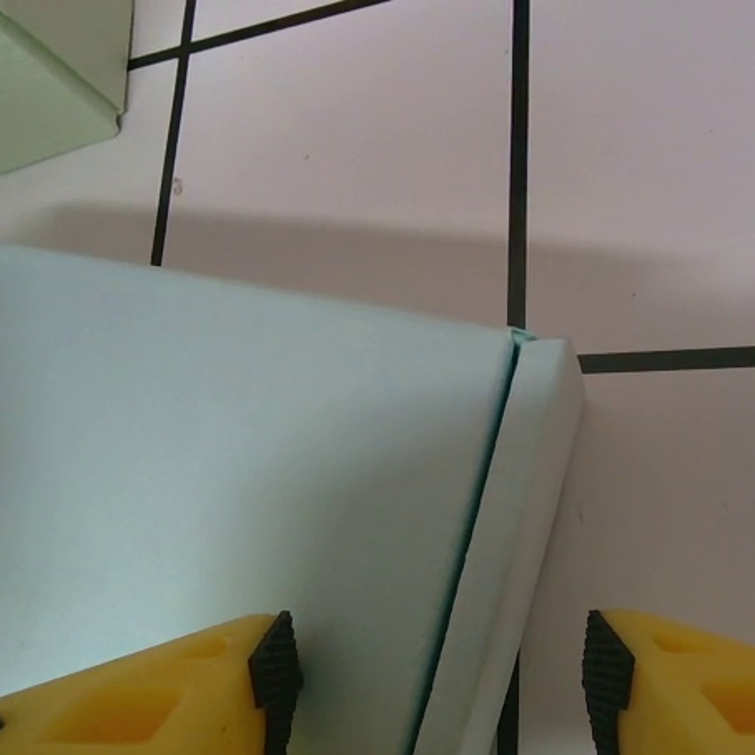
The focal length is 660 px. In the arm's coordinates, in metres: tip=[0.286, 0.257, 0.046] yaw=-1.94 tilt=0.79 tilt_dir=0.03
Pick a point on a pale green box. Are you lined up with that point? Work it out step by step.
Pale green box: pixel (5, 83)
Where the gripper would land if it went straight down: (439, 648)
Gap right in the image ≈ -0.122 m
Gap up in the image ≈ 0.137 m
Image right, in the arm's axes = (cos(yaw), sin(yaw)) = (cos(-1.94), sin(-1.94)) = (-0.361, -0.933)
Image up, in the arm's axes = (-sin(yaw), cos(yaw)) = (0.933, -0.361)
Move = gap right × image right + gap up × image up = -0.122 × (-0.361, -0.933) + 0.137 × (0.933, -0.361) = (0.172, 0.064) m
Target = tip + move = (0.286, 0.257) + (0.172, 0.064) = (0.458, 0.321) m
Length of the move = √(0.172² + 0.064²) = 0.184 m
Lined up (within 0.02 m)? 0.184 ≥ 0.02, so no
